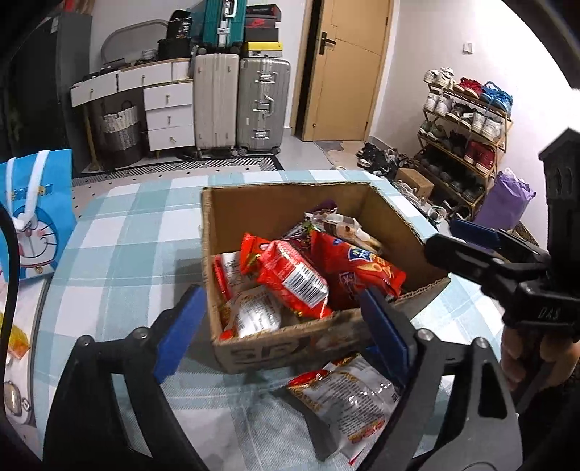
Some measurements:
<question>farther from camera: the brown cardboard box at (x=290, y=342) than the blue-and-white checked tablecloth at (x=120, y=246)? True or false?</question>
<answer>false</answer>
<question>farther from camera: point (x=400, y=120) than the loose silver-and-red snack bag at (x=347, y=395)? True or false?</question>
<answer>true</answer>
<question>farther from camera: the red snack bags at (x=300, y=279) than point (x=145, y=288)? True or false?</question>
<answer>false</answer>
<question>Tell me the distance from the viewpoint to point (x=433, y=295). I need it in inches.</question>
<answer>6.5 in</answer>
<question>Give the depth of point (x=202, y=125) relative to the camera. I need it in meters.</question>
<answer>1.410 m</answer>
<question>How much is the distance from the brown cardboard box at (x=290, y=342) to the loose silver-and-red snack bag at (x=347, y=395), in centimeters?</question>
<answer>7.1 cm</answer>
